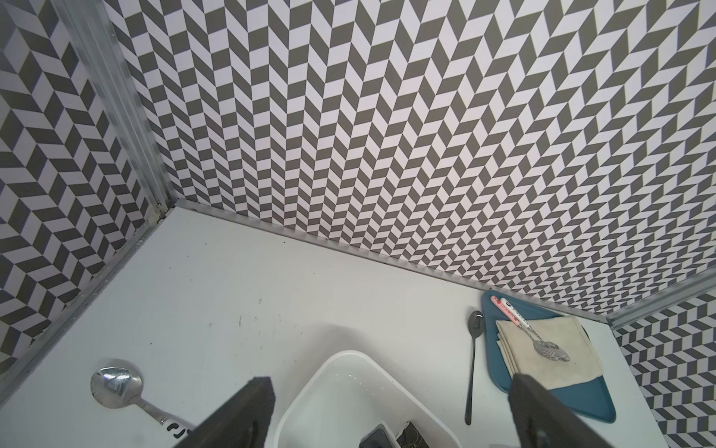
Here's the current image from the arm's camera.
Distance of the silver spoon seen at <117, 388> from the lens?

Approximately 0.319 metres.

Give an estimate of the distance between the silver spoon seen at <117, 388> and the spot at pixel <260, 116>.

Approximately 0.394 metres.

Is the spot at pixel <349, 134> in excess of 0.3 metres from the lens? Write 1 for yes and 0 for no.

1

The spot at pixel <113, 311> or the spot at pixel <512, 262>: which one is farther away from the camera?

The spot at pixel <512, 262>.

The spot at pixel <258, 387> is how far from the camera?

Approximately 0.089 metres.

